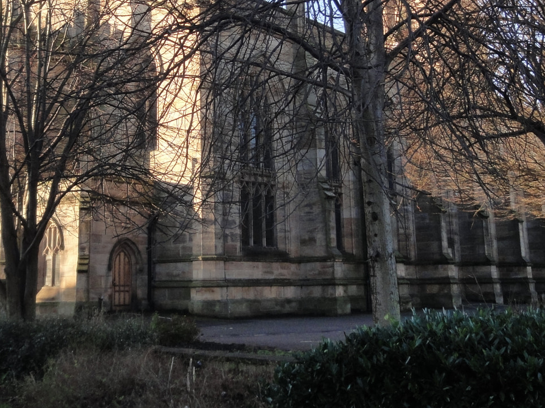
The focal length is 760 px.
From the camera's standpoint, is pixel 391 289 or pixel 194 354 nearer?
pixel 391 289

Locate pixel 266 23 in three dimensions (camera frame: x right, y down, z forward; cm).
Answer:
(-6, -194, 805)

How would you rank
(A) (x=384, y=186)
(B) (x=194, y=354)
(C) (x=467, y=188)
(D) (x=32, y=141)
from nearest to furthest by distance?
1. (A) (x=384, y=186)
2. (B) (x=194, y=354)
3. (D) (x=32, y=141)
4. (C) (x=467, y=188)

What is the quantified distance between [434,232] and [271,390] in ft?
87.2

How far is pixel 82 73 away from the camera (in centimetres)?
1183

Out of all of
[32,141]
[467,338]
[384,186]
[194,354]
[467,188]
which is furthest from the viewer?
[467,188]

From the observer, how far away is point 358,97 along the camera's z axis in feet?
25.5

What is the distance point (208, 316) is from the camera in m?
24.1

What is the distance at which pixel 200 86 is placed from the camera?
26.5 ft

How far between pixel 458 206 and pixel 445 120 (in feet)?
86.7

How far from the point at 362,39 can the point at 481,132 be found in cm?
226

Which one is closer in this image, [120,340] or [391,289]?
[391,289]

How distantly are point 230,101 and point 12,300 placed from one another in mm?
7947

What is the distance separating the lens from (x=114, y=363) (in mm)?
9234

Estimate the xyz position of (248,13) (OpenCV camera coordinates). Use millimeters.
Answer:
(-253, -2067, 8109)

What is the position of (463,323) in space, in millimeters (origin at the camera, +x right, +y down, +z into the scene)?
(1438, 893, 6094)

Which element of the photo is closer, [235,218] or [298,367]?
[298,367]

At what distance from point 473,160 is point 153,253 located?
18935 millimetres

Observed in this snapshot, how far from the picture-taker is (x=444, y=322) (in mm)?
6142

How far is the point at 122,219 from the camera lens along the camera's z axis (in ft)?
70.9

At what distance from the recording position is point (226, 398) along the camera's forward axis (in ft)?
26.5

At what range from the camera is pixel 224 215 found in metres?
11.5

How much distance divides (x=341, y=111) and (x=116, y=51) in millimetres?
2701
